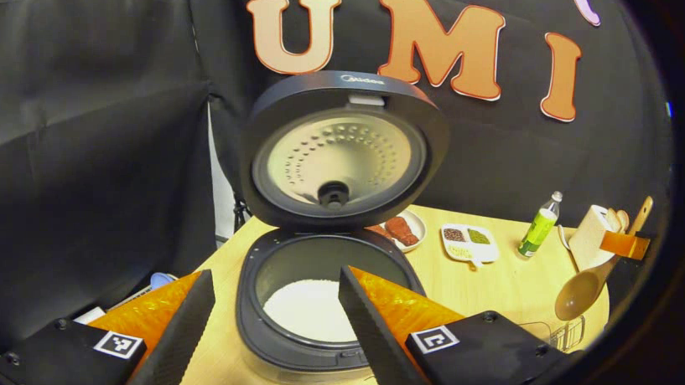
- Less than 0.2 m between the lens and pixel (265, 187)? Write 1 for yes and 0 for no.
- 0
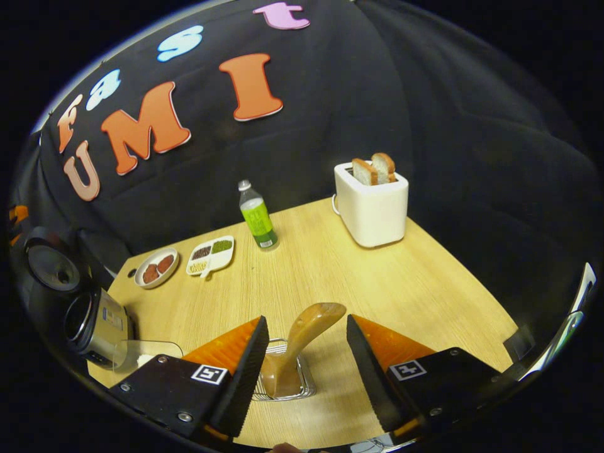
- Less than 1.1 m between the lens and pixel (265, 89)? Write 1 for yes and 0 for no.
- 1
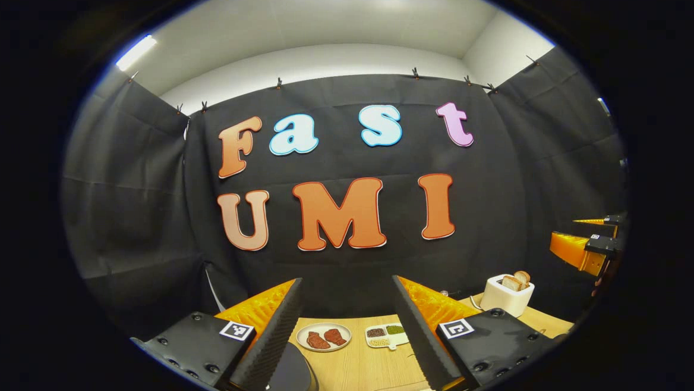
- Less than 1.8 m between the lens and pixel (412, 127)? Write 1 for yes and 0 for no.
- 1
